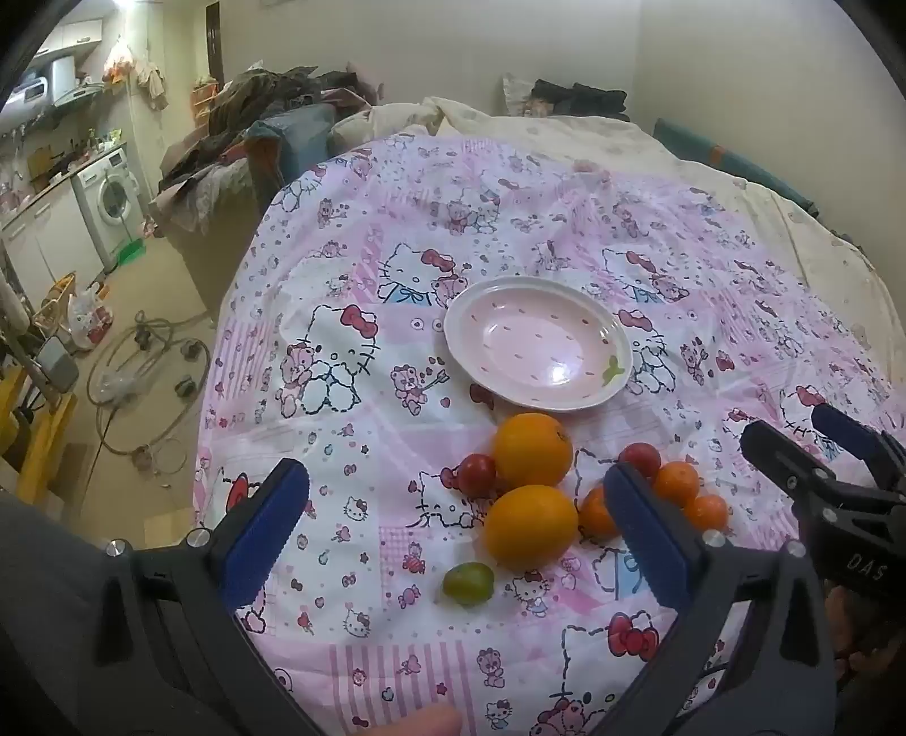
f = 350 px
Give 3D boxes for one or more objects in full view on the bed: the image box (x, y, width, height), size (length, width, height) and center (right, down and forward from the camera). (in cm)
1. large orange fruit: [483, 485, 95, 88]; [5.4, 5.2, 3.3]; [4.8, 10.5, 20.3] cm

